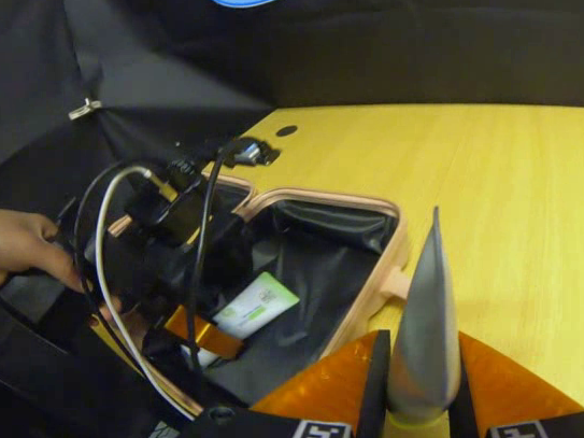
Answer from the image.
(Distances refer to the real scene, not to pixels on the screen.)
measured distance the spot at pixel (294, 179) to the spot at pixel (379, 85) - 304 millimetres
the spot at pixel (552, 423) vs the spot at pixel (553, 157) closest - The spot at pixel (552, 423)
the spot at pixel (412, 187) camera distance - 487 millimetres
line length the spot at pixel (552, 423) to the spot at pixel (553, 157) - 521 millimetres
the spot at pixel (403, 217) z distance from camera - 339 millimetres
